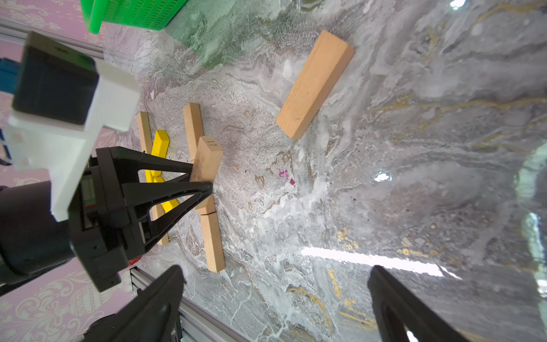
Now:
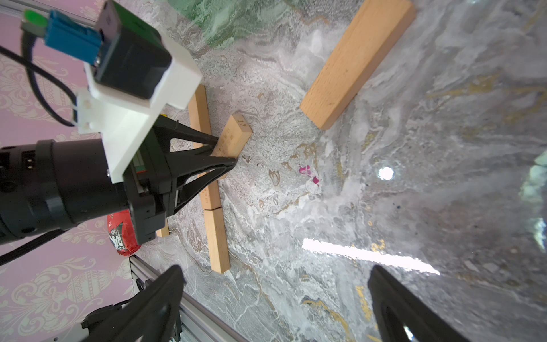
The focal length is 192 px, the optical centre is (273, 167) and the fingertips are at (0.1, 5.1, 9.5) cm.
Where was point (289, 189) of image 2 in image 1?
[272, 191]
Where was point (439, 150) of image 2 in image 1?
[379, 152]
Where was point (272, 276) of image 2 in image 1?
[261, 270]
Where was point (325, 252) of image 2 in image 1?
[303, 243]
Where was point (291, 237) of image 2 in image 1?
[275, 233]
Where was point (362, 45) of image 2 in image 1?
[317, 74]
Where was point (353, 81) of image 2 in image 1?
[313, 101]
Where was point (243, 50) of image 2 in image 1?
[230, 74]
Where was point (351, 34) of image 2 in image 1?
[309, 64]
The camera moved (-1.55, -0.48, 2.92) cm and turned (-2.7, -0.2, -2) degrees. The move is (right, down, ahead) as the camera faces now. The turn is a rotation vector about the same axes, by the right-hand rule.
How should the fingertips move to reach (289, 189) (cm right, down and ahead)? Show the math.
Match in image 1: (272, 191)
Lens distortion: small
With the camera's turn undone = (272, 191) rotated by (2.7, 0.2, 2) degrees = (272, 182)
Shift in x = 272 - 289 = -17 px
Pixels from centre = 272 - 273 = -1 px
Depth = (focal length × move right - pixels from centre × move ahead) / shift = (192 × (-1.55) - (-1) × 2.92) / (-17) = (-297.6 - (-2.92)) / (-17) = -294.68 / (-17) = 17.3 cm
Right of the camera = (x - centre x) × depth / focal length = (289 - 273) × 17.3 / 192 = 1.4 cm
Down from the camera = (y - centre y) × depth / focal length = (189 - 167) × 17.3 / 192 = 2.0 cm
From the fingertips = (right, down, depth) - fingertips = (1.4, 2.0, 17.3) - (0.1, 5.1, 9.5) = (1.3, -3.1, 7.8) cm
Would closing now pinch that exact spot? no
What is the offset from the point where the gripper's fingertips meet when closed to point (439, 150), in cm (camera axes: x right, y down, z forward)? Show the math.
Match in image 1: (379, 152)
Lens distortion: small
With the camera's turn undone = (379, 152) rotated by (2.7, 0.2, 2) degrees = (381, 147)
Shift in x = 381 - 439 = -58 px
Pixels from centre = 381 - 273 = 108 px
Depth = (focal length × move right - pixels from centre × move ahead) / shift = (192 × (-1.55) - 108 × 2.92) / (-58) = (-297.6 - 315.36) / (-58) = -612.96 / (-58) = 10.6 cm
Right of the camera = (x - centre x) × depth / focal length = (439 - 273) × 10.6 / 192 = 9.2 cm
Down from the camera = (y - centre y) × depth / focal length = (150 - 167) × 10.6 / 192 = -0.9 cm
From the fingertips = (right, down, depth) - fingertips = (9.2, -0.9, 10.6) - (0.1, 5.1, 9.5) = (9.1, -6.0, 1.1) cm
Would closing now pinch that exact spot? no
